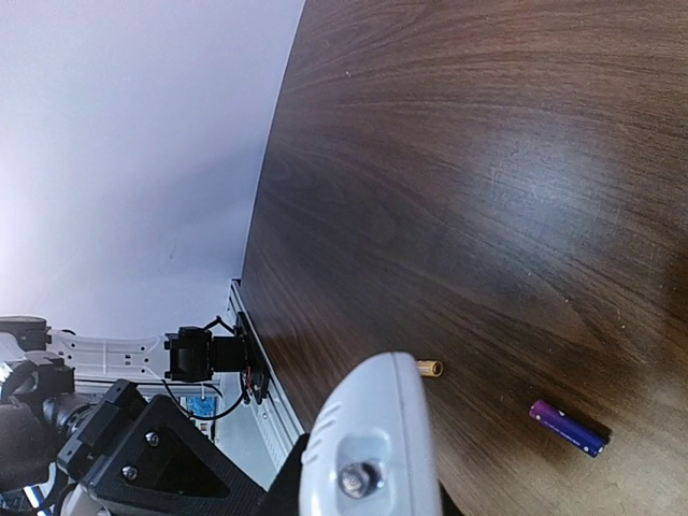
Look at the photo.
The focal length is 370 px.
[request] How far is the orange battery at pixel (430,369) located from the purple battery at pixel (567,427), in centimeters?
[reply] 10.0cm.
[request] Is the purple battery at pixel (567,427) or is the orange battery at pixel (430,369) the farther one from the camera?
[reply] The orange battery.
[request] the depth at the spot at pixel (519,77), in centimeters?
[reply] 18.6cm.
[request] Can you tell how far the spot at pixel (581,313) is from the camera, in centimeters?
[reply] 14.9cm.
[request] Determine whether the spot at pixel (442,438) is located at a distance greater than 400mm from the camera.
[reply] No.
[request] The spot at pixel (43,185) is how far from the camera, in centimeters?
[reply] 51.2cm.
